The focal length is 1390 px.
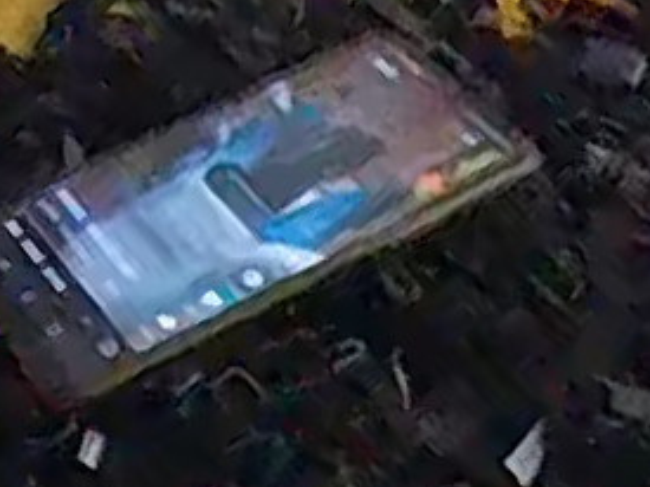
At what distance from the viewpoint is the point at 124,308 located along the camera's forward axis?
37.8cm

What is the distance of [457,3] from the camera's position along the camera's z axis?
0.527 m

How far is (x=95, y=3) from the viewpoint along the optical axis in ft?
1.658

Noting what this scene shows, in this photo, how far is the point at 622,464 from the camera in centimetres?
36.5

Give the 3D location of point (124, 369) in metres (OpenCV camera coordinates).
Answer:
(-0.054, 0.034, 0.368)

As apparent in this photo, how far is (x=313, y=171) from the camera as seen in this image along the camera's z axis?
41.7 centimetres

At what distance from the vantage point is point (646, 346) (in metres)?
0.391

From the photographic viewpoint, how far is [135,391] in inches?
14.38

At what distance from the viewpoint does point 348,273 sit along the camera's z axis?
0.392 m

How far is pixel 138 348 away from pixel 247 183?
0.066 m

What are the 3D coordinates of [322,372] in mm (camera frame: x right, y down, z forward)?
(-1, 35, 373)

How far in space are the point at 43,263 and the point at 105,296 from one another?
0.021 meters

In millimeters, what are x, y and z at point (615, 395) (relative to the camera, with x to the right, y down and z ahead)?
(76, 41, 375)

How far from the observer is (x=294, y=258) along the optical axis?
0.392 metres
